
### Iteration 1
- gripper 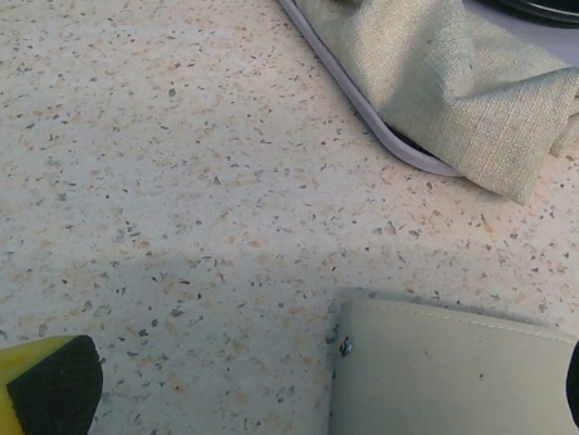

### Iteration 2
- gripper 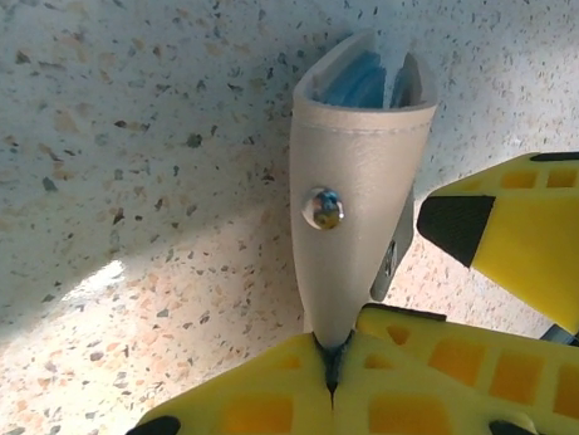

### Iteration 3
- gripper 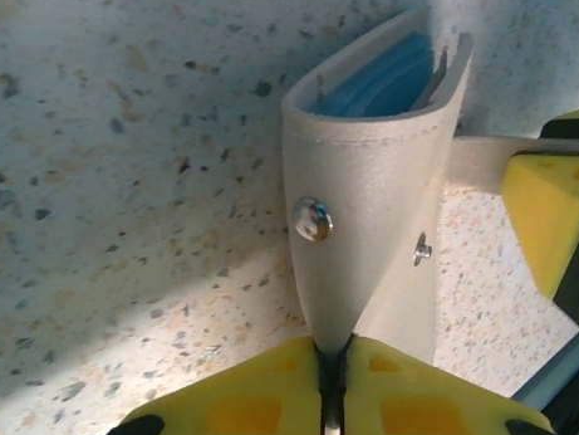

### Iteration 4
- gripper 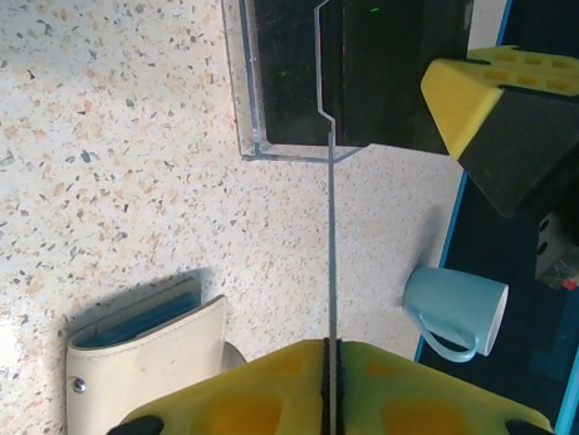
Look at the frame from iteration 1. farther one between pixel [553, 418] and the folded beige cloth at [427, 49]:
folded beige cloth at [427, 49]
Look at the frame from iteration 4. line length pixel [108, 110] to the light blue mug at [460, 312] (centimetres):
45.0
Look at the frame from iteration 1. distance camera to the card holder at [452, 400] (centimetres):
15.9
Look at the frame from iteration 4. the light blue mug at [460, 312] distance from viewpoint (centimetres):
52.7
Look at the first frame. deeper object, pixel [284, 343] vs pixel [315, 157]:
pixel [315, 157]
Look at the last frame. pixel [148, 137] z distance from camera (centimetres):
20.3
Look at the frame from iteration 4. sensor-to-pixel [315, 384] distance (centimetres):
7.2
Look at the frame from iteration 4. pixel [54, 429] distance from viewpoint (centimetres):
20.7
